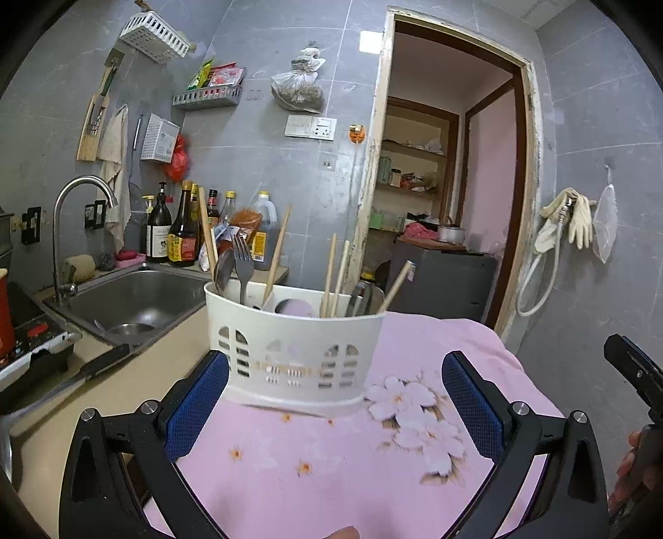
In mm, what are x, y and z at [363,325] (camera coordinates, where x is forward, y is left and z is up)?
(226, -27, -41)

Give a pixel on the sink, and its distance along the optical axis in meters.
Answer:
[137,293], 0.574 meters

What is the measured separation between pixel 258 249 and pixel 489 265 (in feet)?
3.92

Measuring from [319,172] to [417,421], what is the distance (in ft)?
2.50

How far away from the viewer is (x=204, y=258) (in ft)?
2.21

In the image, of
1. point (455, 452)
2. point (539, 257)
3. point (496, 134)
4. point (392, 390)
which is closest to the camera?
point (455, 452)

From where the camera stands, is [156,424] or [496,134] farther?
[496,134]

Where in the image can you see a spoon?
(224,269)

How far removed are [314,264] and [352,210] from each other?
0.22 meters

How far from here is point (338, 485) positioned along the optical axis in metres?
0.16

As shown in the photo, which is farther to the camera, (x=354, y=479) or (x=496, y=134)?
(x=496, y=134)

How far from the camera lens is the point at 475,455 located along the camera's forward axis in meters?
0.20

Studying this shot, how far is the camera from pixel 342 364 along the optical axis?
0.23 m

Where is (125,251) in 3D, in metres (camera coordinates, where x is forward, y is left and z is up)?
(0.591, 0.642, 0.086)

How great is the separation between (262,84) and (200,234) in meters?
0.60

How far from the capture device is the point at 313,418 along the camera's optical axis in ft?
0.80

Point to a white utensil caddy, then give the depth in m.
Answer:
(296,353), 0.224 m

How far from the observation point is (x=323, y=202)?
0.82m

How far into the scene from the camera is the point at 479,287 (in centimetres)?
124.8

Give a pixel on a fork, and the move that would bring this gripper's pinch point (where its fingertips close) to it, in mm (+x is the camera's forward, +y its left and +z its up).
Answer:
[243,258], offset (143, 101, 58)

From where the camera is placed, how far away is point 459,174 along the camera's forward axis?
1.78 m
